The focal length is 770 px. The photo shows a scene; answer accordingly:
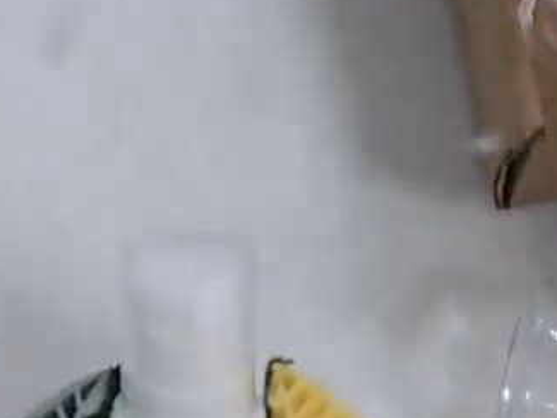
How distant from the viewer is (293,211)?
22.7 cm

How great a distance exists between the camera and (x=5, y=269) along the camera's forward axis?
23.4 cm

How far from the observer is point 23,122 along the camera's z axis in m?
0.248

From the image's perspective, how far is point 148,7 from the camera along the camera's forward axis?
253 mm

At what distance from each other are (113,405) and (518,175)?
108 mm

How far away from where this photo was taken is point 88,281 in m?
0.229

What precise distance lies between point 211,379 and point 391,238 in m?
0.118

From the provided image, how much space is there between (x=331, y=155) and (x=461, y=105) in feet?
0.126

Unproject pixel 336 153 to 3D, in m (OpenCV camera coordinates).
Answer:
(0.017, -0.016, 0.230)

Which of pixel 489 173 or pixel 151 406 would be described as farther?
pixel 489 173

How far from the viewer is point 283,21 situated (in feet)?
0.802

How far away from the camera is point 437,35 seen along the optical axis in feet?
0.775

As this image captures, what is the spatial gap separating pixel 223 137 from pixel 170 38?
0.128 ft

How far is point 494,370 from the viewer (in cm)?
20.7

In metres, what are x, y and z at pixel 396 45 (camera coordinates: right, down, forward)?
(0.034, -0.048, 0.237)

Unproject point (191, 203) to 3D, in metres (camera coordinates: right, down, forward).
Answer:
(-0.026, -0.002, 0.232)

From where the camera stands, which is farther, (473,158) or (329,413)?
(473,158)

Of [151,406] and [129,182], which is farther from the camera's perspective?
[129,182]

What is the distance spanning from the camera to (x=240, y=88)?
241 millimetres

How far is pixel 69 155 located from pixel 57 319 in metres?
0.053

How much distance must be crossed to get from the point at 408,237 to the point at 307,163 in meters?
0.036
